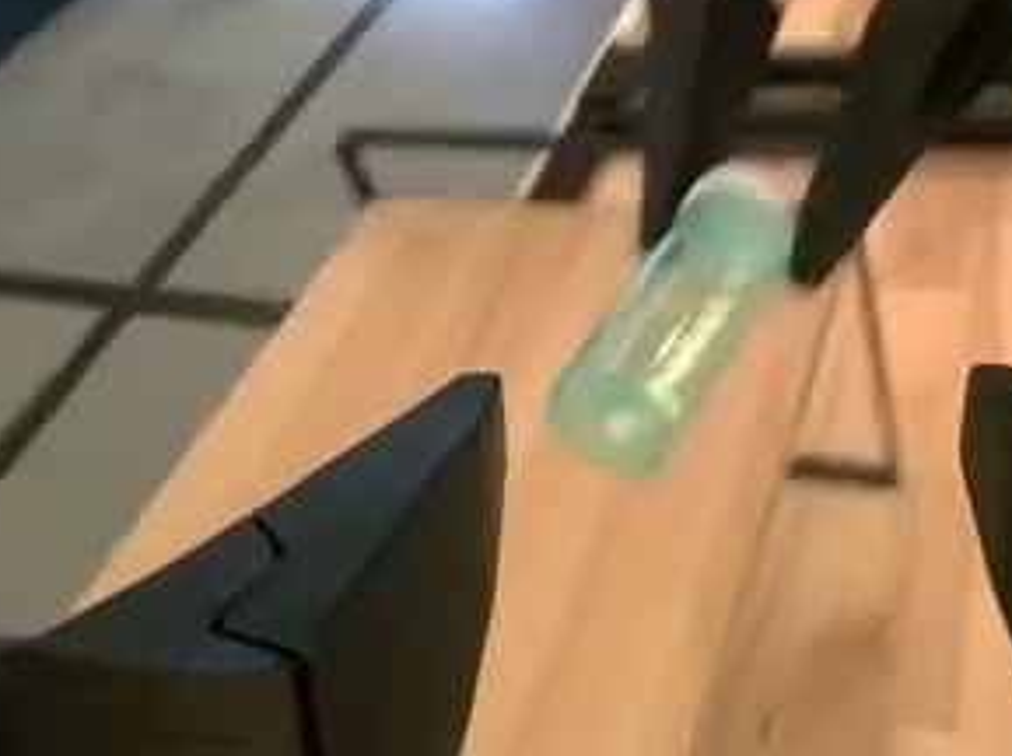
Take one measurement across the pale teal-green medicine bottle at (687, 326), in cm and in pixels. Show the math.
True span ≈ 2.2 cm
Opposite edges: (628, 287), (733, 357)
Span in pixels = √((733 - 628)² + (357 - 287)²) = 126 px
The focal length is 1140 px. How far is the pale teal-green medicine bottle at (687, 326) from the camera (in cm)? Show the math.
Distance from the camera = focal length × true span / span in pixels = 1140 × 2.2 / 126 = 19.9 cm
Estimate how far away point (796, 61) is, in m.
0.69
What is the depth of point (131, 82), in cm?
274.1
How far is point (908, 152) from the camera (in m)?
0.22
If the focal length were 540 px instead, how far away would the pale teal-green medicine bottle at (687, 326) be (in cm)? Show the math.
Distance from the camera = focal length × true span / span in pixels = 540 × 2.2 / 126 = 9.4 cm
